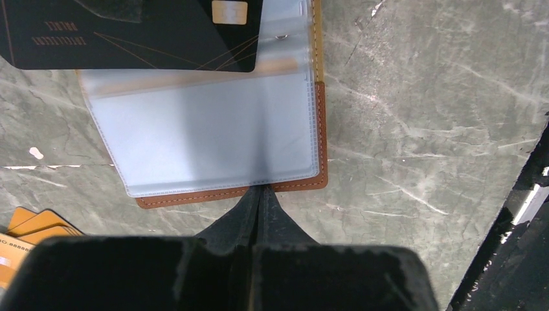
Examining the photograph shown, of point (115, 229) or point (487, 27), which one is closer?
point (487, 27)

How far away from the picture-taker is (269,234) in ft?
0.268

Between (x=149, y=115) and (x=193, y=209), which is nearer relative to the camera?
(x=149, y=115)

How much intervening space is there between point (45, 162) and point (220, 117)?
104mm

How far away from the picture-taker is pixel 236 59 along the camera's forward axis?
102mm

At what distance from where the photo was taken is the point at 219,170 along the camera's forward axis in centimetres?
13.2

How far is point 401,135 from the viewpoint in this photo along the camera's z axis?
0.136 meters

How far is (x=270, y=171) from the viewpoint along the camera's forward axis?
134 mm

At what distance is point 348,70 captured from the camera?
12.0cm

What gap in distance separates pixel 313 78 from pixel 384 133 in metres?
0.048

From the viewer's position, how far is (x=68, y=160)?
14.6 centimetres

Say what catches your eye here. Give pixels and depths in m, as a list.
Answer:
- brown leather card holder (320,136): 0.129 m
- black card (129,32): 0.089 m

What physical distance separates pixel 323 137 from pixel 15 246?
203 mm

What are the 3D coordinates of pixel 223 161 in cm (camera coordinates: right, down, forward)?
(-2.4, 0.2, 13.0)

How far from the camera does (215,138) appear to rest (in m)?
0.124

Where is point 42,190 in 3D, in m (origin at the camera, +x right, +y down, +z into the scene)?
(-0.131, 0.019, 0.157)

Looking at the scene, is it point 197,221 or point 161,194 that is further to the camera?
point 197,221

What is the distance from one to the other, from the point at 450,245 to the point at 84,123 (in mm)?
224
